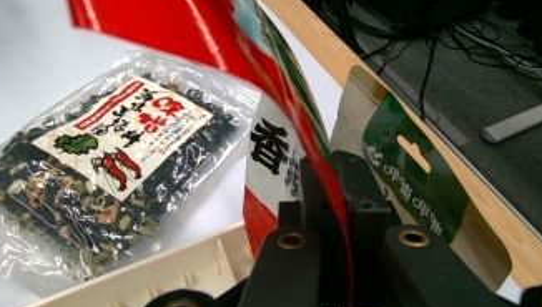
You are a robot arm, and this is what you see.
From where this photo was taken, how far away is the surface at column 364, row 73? around 7.6 in
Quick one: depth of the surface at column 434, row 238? around 2.7 in
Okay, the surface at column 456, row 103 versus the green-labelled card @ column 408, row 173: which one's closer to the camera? the green-labelled card @ column 408, row 173
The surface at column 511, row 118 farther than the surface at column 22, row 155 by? around 40.8 in
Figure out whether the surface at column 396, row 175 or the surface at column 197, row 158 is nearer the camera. the surface at column 396, row 175
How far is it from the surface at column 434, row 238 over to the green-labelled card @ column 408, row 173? around 4.4 in
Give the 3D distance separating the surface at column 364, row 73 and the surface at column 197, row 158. around 7.4 in
